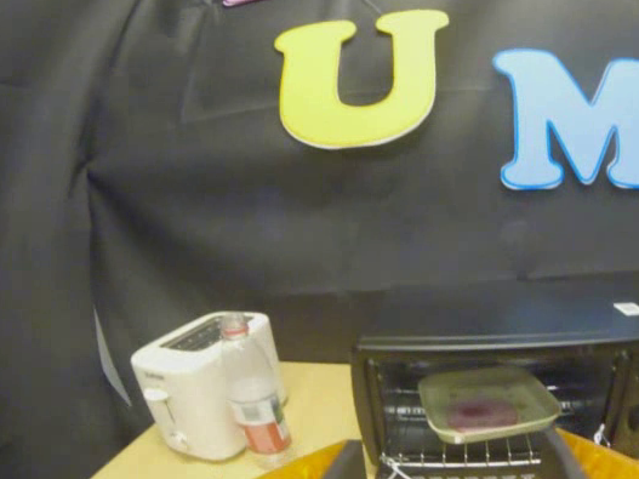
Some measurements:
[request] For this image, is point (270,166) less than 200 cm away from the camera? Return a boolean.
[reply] true
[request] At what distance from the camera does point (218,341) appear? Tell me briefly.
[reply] About 52.8 cm from the camera.
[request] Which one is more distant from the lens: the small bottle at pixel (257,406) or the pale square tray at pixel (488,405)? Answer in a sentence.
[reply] The small bottle, it's more distant.
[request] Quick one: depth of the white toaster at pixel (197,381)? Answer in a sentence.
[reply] The white toaster at pixel (197,381) sits about 45.3 cm away.
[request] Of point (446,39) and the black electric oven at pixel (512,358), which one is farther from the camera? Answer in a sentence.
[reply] Point (446,39) is more distant.
